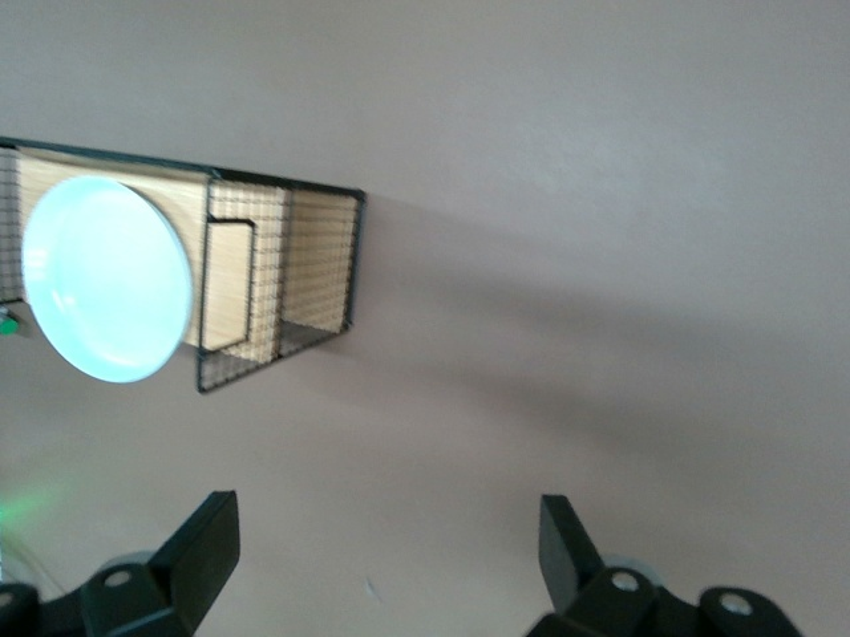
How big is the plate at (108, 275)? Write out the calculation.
True span ≈ 18.4 cm
Opposite edges: (107, 178), (107, 380)
Apparent span = 380 - 178 = 202 px
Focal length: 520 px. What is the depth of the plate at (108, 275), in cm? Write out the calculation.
Depth = focal length · true span / apparent span = 520 · 18.4 / 202 = 47.4 cm
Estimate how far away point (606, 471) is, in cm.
53.9
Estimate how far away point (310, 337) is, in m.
0.525
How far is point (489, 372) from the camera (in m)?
0.556
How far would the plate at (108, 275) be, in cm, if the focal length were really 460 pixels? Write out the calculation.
Depth = focal length · true span / apparent span = 460 · 18.4 / 202 = 41.9 cm
